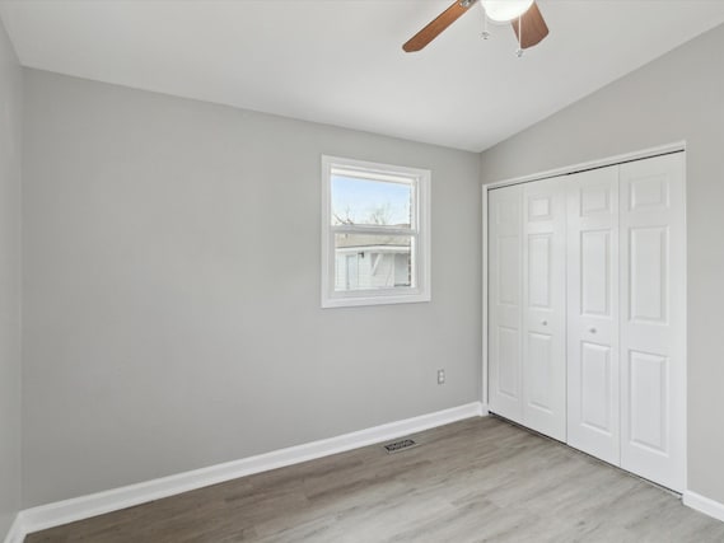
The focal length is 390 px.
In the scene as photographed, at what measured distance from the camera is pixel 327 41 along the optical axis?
2.06 m

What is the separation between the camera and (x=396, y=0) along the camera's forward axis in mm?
1829

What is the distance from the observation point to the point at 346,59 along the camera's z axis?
221cm

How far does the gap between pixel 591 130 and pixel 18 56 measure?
349cm

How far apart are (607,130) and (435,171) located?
4.15 feet

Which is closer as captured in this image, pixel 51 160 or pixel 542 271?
pixel 51 160

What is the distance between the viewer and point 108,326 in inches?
85.3

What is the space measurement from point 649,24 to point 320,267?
2.42 m

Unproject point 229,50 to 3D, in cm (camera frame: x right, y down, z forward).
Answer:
(-71, -118, 204)

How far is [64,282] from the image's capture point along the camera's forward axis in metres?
2.07

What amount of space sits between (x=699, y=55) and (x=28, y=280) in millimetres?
3932

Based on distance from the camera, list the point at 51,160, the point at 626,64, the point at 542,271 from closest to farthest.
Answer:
the point at 51,160, the point at 626,64, the point at 542,271

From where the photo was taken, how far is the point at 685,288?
7.64 feet

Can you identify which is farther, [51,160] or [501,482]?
[501,482]

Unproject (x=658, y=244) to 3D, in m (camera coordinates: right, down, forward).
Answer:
(1.87, -0.17, 2.47)

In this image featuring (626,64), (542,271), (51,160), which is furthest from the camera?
(542,271)

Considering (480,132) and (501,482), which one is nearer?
(501,482)

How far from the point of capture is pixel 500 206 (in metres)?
3.53

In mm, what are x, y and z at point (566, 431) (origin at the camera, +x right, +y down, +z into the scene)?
(1576, 1235, 3001)

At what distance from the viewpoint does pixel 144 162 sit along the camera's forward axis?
7.39 feet

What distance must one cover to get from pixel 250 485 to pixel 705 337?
9.37 feet

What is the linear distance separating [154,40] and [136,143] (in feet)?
1.93

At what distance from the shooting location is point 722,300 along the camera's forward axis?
7.12 feet
